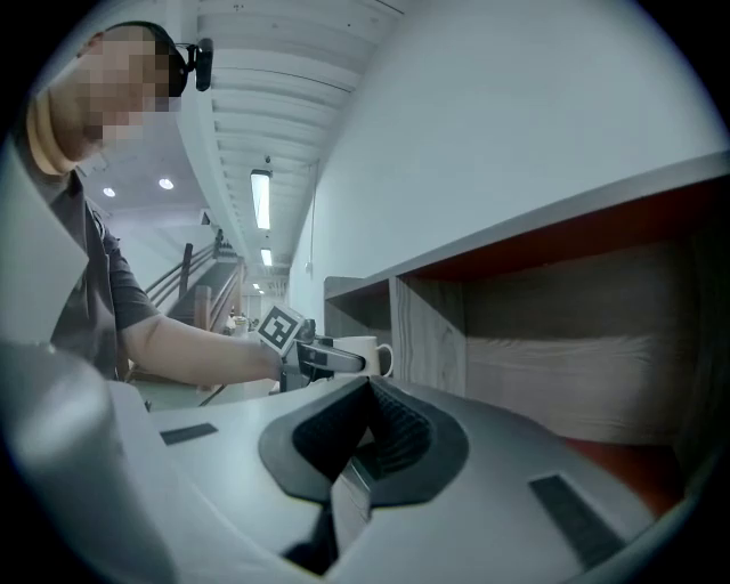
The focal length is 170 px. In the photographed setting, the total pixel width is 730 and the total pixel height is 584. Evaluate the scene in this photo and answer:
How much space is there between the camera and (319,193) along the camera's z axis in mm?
1346

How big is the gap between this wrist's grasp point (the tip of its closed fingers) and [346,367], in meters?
0.155

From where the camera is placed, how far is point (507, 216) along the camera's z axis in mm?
198

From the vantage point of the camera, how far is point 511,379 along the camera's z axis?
177 mm

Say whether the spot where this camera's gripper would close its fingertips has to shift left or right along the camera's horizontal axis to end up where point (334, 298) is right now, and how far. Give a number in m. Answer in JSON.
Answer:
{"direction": "left", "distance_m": 0.085}

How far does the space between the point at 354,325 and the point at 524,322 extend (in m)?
0.395

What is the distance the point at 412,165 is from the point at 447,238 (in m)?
0.235

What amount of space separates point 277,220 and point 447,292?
3.250m

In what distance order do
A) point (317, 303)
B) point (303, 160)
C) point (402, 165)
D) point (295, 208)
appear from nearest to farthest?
point (402, 165) → point (317, 303) → point (303, 160) → point (295, 208)

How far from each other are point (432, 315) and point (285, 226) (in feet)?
11.080

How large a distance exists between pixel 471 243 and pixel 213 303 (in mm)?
3182

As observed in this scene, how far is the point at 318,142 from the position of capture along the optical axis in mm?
1360

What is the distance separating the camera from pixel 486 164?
0.699 feet

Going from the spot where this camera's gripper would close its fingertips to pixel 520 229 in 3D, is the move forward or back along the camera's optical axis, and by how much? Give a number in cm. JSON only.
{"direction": "back", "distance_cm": 2.4}

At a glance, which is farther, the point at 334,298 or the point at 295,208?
the point at 295,208

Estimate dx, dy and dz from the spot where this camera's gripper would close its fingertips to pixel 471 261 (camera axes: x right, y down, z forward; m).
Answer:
(0.101, -0.081, 0.037)

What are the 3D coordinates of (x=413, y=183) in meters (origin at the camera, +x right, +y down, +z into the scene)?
(0.109, -0.267, 0.372)

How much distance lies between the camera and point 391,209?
0.451 metres

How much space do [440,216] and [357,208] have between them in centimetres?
43.0

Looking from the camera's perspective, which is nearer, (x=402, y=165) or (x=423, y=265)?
(x=423, y=265)

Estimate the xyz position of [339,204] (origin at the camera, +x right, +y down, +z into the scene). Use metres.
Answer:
(-0.156, -0.470, 0.858)

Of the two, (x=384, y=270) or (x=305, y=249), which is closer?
(x=384, y=270)

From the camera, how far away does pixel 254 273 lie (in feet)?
14.391

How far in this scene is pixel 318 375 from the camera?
0.917 ft

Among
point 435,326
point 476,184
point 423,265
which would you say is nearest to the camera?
point 423,265

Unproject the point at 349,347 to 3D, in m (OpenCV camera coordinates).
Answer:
(-0.030, 0.088, 0.268)

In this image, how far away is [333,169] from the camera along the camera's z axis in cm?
101.6
